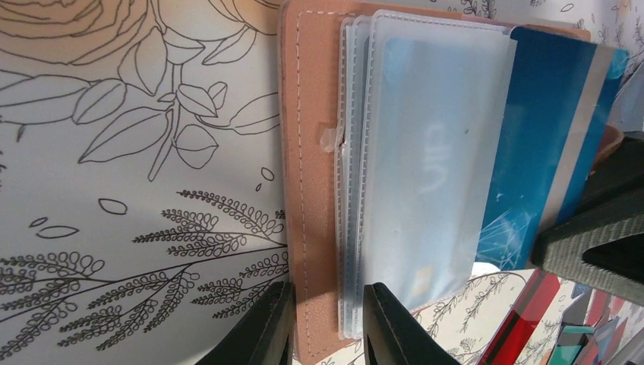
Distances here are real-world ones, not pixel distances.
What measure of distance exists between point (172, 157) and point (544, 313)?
264 millimetres

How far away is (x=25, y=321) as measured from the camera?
0.06m

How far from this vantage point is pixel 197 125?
72 mm

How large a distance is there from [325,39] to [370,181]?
37mm

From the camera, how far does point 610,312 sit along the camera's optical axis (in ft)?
1.11

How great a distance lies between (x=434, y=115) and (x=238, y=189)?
0.06m

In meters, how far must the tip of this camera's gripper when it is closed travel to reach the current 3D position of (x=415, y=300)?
0.04

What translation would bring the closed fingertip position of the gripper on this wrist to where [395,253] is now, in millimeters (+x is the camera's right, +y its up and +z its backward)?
(20, 12, -7)

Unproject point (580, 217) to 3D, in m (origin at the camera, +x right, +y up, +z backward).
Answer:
(0.100, -0.014, -0.127)

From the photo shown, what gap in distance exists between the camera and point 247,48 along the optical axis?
73 millimetres

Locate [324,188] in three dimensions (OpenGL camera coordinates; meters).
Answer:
(0.000, -0.002, -0.087)

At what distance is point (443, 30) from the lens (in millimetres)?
86

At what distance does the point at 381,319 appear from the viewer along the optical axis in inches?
2.85

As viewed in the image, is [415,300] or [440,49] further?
[415,300]

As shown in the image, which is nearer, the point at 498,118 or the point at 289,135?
the point at 289,135

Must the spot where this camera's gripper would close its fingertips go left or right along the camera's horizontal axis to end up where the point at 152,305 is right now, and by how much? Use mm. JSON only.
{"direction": "left", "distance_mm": 42}

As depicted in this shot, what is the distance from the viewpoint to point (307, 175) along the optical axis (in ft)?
0.28

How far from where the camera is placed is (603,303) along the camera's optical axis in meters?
0.31

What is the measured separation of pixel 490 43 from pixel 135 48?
0.09m

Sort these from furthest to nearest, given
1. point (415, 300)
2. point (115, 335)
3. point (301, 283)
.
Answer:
point (415, 300), point (301, 283), point (115, 335)

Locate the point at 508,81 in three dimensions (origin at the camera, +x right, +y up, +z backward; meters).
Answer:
(0.059, 0.032, -0.103)

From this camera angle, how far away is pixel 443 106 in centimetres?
9.3

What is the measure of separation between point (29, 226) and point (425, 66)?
0.307 ft

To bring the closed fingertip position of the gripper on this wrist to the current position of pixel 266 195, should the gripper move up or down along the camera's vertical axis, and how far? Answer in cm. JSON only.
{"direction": "up", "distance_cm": 3.1}

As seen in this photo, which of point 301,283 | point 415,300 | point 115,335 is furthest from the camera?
point 415,300

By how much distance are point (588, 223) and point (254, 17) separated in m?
0.14
